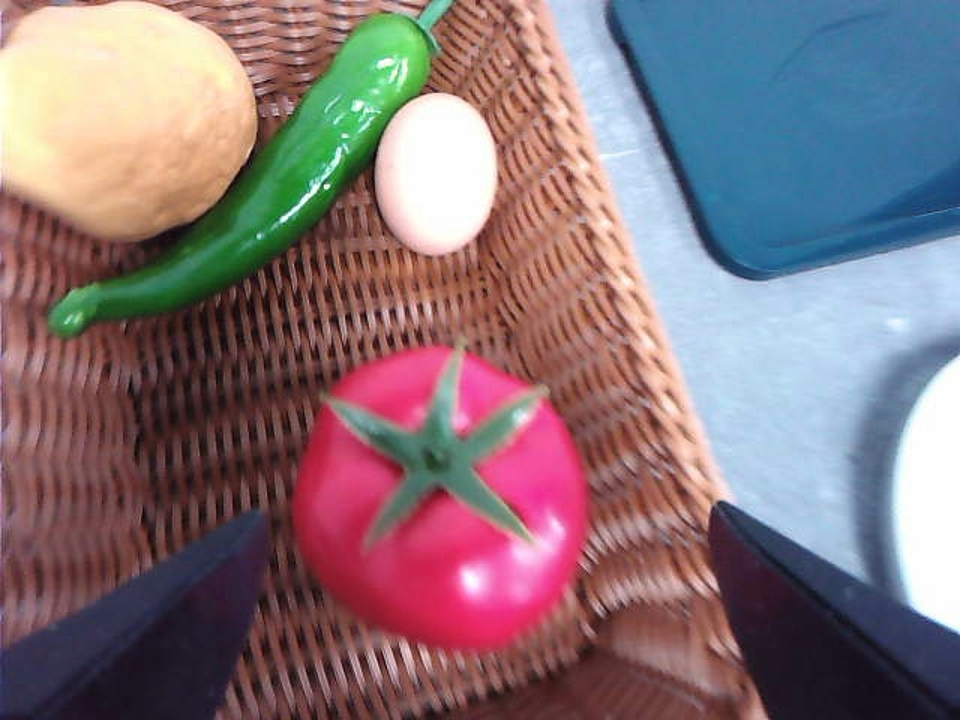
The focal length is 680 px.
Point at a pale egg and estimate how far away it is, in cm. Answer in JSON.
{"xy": [437, 171], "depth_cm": 23.2}
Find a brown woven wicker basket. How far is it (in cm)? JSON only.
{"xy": [600, 321], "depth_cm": 21.8}
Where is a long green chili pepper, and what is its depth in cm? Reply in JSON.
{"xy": [263, 186], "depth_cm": 23.4}
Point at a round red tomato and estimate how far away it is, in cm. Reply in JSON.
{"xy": [438, 503], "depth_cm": 16.7}
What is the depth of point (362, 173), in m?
0.255
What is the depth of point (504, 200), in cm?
25.4
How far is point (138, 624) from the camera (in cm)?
8.6
